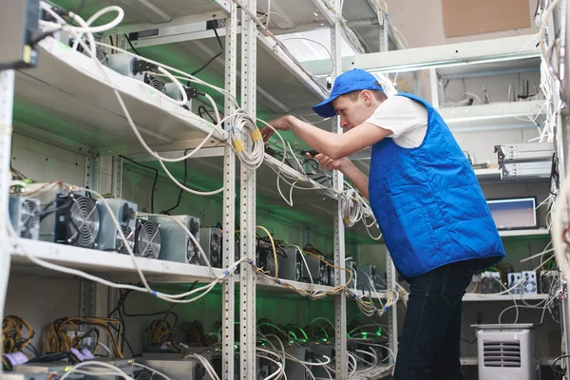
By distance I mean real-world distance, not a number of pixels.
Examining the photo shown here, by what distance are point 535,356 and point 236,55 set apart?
2773 millimetres

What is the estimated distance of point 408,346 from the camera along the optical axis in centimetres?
211

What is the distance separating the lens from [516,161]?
151 inches

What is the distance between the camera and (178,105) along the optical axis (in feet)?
6.12

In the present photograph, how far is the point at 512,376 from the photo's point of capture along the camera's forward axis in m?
3.83

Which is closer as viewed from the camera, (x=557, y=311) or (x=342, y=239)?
(x=342, y=239)

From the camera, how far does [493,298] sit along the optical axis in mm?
4539

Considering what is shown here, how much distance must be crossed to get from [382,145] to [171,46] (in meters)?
0.89

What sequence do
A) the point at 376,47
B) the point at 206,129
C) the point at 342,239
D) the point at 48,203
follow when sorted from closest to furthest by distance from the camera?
the point at 48,203 < the point at 206,129 < the point at 342,239 < the point at 376,47

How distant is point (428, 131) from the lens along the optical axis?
226 cm

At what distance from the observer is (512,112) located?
14.6 feet

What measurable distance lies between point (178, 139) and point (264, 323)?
1612 millimetres

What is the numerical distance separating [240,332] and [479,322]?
320 cm

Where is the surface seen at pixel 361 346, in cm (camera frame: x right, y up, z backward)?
(46, -94, -405)

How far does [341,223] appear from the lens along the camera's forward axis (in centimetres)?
337

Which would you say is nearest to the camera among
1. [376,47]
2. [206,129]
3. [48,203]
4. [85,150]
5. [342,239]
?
[48,203]

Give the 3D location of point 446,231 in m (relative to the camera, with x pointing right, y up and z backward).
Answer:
(0.52, -0.13, -2.15)

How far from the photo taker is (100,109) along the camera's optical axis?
187 cm

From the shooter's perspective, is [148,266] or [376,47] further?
[376,47]

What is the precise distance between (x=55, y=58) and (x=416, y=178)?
1.25 metres

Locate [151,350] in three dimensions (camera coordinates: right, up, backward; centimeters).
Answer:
(-52, -62, -262)

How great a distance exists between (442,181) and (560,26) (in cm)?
59

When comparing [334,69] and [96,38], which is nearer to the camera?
[96,38]
